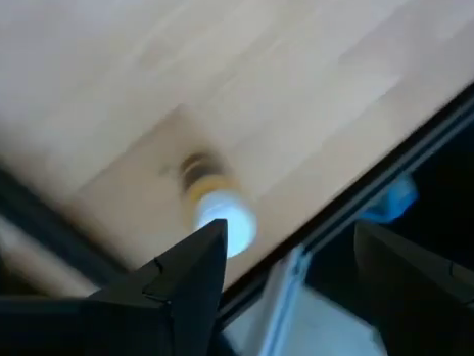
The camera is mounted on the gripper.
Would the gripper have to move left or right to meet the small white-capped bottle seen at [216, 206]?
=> left
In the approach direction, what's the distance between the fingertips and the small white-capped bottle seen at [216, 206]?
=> 4.7 centimeters
